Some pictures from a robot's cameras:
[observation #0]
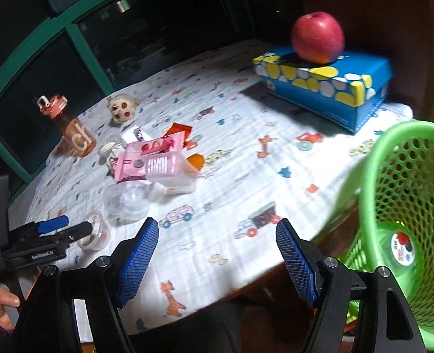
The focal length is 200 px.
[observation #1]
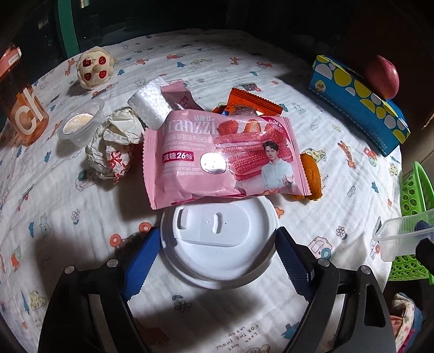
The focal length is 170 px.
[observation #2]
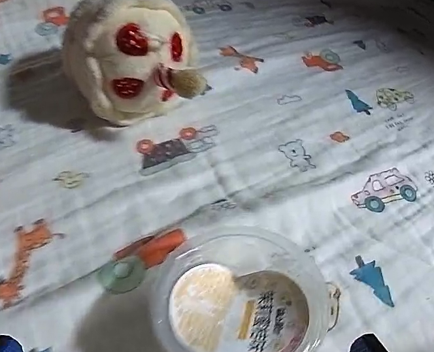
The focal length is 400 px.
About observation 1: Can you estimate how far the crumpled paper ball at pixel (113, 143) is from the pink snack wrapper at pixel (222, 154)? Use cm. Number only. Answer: 8.2
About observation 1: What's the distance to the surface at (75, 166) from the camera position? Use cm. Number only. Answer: 14.3
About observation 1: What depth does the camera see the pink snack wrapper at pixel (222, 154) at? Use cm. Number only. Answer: 11.9
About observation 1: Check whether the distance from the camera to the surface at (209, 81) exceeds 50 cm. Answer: No
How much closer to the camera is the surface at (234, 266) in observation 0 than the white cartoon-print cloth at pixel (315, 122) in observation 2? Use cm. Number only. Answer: 8.7
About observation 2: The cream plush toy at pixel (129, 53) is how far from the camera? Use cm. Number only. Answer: 21.7
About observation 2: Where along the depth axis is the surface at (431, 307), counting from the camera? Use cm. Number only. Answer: 18.8
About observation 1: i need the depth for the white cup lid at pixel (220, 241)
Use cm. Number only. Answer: 10.7
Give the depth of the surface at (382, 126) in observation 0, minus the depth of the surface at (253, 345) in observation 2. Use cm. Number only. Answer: 8.8
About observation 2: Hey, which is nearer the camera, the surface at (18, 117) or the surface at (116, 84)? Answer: surface at (116, 84)
